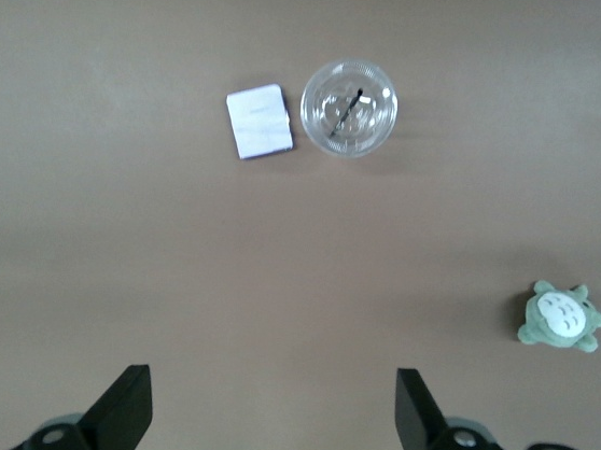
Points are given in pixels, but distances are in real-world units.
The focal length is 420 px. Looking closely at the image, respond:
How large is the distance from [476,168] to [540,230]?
0.132 metres

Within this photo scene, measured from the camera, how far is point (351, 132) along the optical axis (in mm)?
441

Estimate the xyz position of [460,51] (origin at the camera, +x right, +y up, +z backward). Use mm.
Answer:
(213, 231, -549)

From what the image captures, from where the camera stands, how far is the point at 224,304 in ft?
2.049

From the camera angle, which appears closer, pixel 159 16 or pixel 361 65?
pixel 361 65

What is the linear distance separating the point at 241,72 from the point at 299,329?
1.242 feet

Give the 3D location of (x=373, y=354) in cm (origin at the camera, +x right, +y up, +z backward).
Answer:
(11.1, -19.8, -63.1)

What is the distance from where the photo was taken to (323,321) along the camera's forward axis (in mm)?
624

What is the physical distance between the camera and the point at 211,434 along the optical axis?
2.184ft

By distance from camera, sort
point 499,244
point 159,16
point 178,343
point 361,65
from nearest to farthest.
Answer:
point 361,65
point 159,16
point 499,244
point 178,343

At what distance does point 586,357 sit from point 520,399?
11.7 centimetres

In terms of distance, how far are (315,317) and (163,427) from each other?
31.0 centimetres

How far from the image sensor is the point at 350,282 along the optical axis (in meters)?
0.612

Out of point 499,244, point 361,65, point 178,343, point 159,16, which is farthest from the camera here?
point 178,343

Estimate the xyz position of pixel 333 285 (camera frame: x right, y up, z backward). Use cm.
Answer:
(4.8, -9.0, -61.4)

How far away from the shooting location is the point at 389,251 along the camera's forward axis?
0.602 m

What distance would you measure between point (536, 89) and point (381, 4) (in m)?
0.238

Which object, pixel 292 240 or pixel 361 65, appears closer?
pixel 361 65

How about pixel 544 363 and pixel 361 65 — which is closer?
pixel 361 65

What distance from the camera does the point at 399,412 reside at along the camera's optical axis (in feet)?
0.459

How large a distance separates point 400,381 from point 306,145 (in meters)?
0.470

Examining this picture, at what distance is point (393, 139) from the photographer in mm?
574

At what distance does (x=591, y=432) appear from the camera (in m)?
0.643
